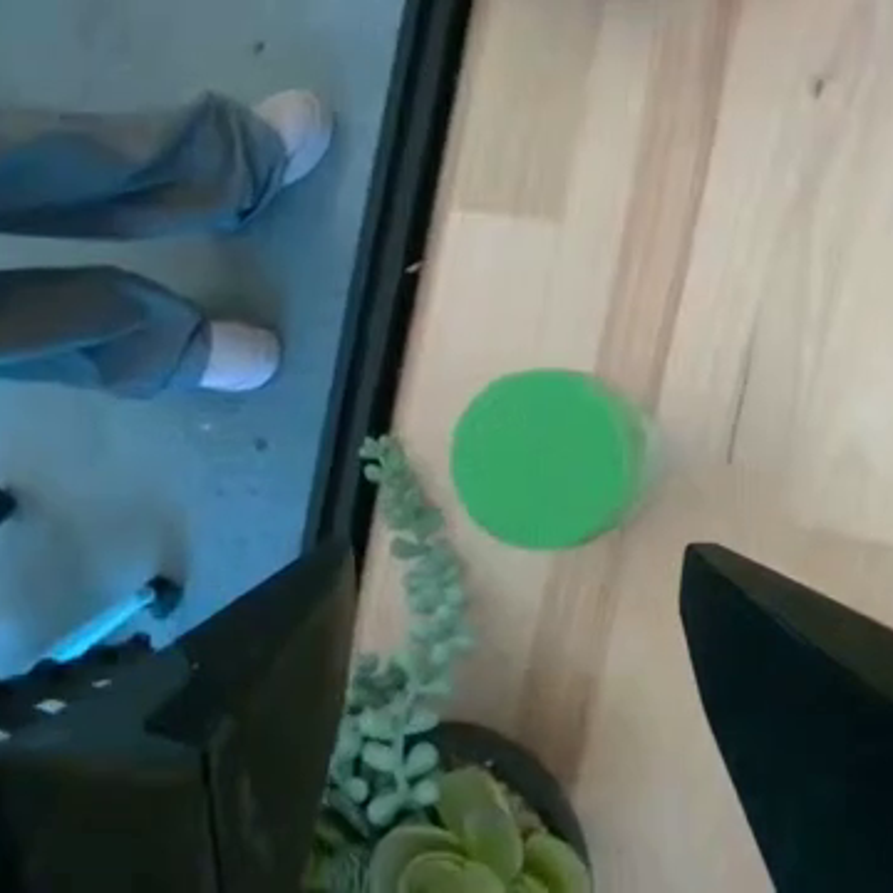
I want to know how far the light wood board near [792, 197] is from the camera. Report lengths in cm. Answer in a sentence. That's 26.2 cm.
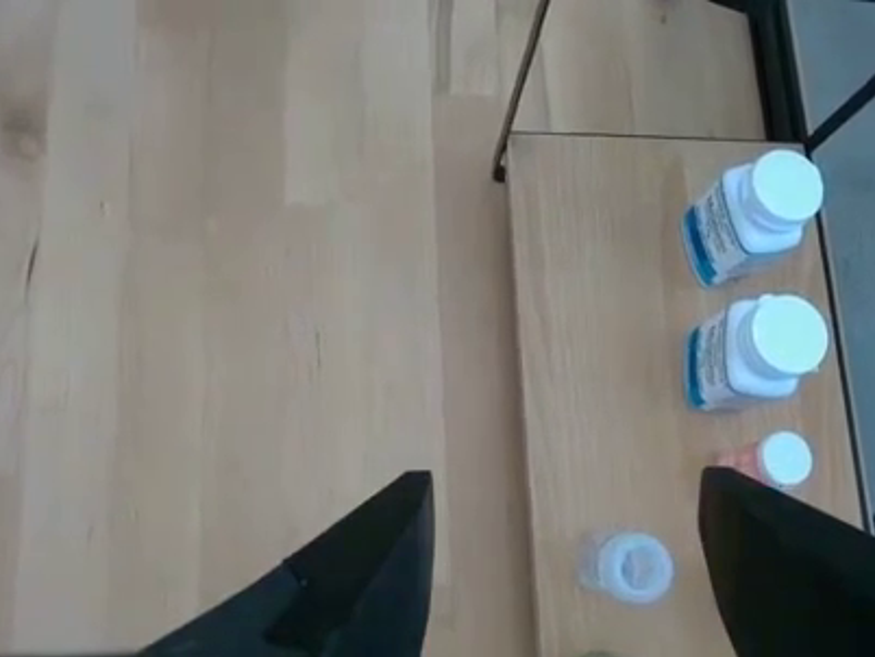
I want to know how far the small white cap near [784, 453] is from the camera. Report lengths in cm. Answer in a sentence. That's 34.6 cm.
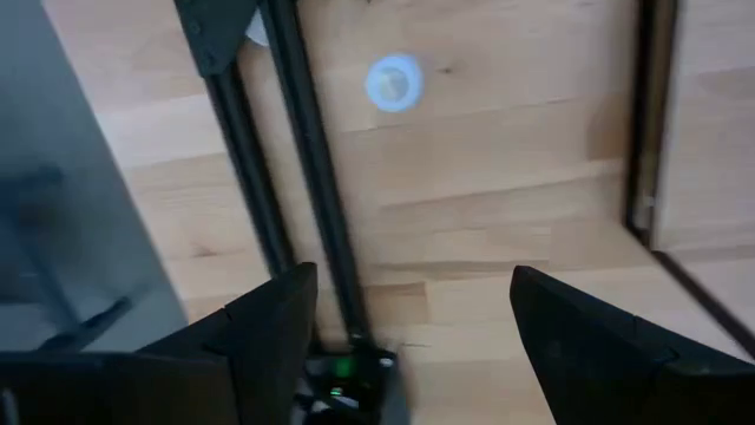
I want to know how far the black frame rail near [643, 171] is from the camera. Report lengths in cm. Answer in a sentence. That's 26.2 cm.
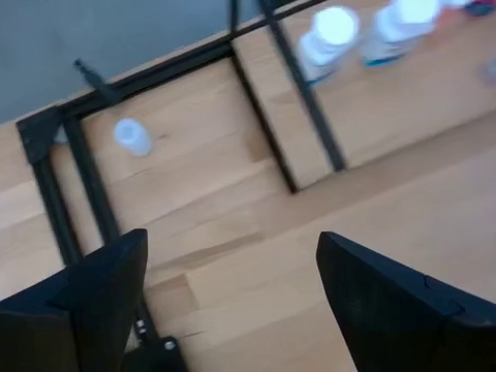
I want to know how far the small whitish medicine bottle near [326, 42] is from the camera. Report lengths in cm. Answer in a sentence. That's 30.9 cm.
